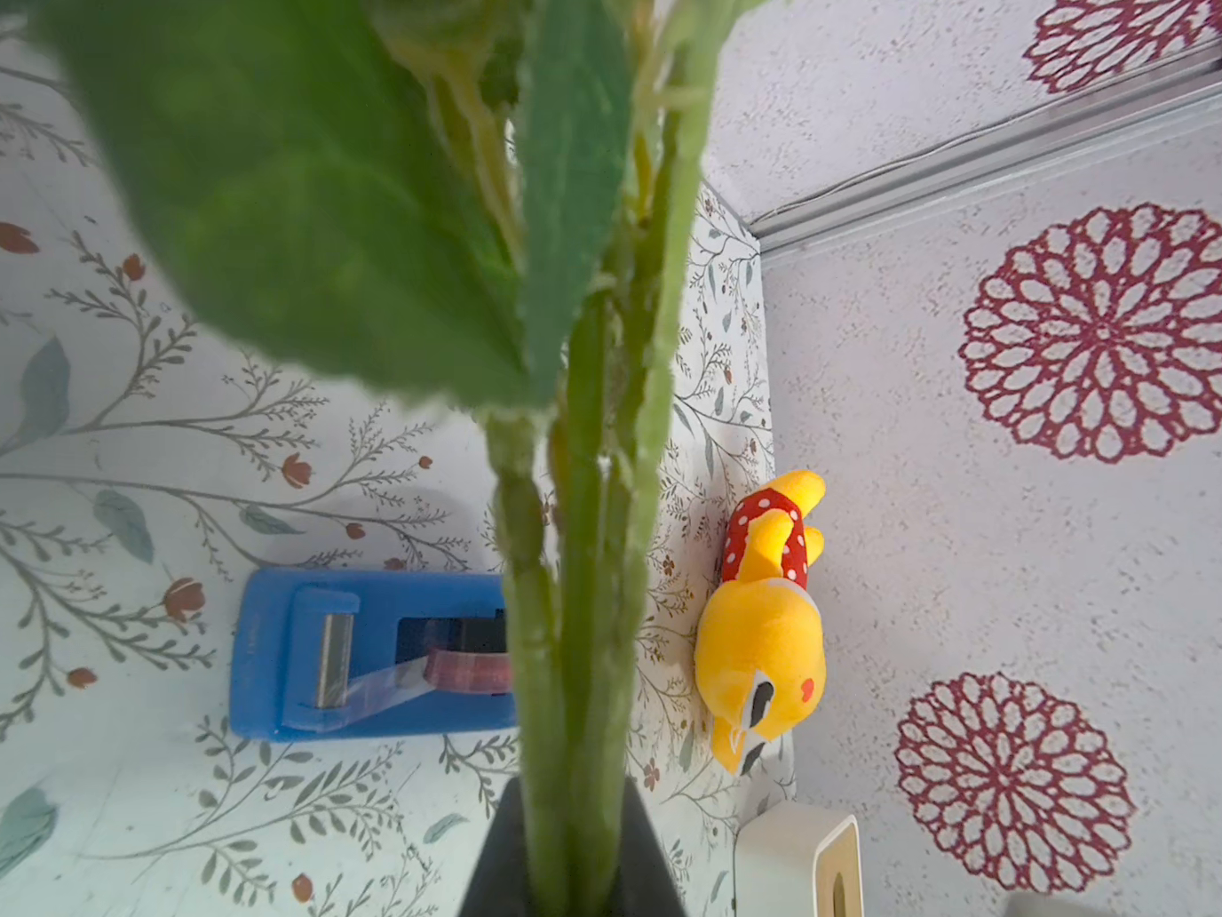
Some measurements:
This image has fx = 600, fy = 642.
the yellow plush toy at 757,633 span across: 80 mm.
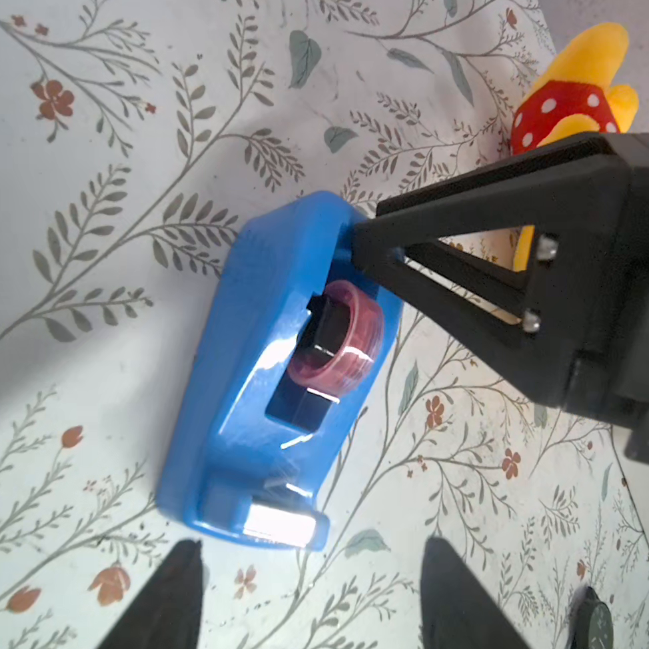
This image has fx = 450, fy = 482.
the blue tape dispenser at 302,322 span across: 63 mm.
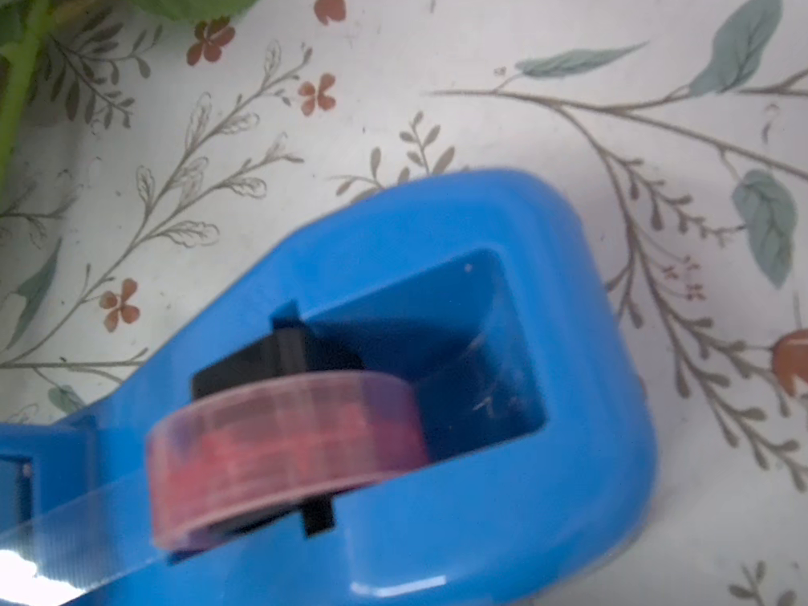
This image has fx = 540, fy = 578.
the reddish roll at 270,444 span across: 18 mm.
